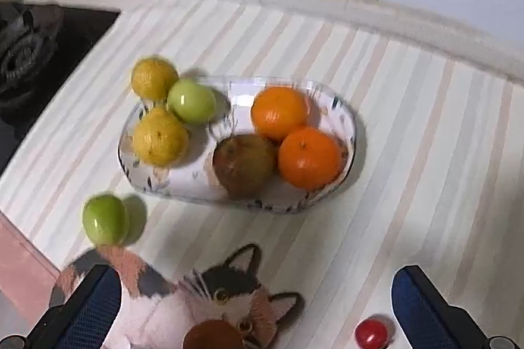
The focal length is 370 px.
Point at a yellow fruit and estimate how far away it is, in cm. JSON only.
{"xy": [159, 135], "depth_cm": 37.0}
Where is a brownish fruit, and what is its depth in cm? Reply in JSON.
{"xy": [245, 164], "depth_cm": 33.8}
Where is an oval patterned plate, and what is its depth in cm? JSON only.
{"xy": [350, 126], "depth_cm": 37.0}
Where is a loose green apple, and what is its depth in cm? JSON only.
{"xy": [105, 219], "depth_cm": 36.0}
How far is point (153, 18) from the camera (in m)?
0.57
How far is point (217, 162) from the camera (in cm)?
35.0
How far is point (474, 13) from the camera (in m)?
0.35
